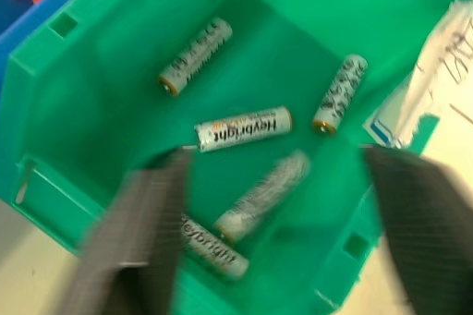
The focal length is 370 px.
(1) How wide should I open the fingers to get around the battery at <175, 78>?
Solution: Looks like 1.3 cm.
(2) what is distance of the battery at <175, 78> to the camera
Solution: It's 21.0 cm away.
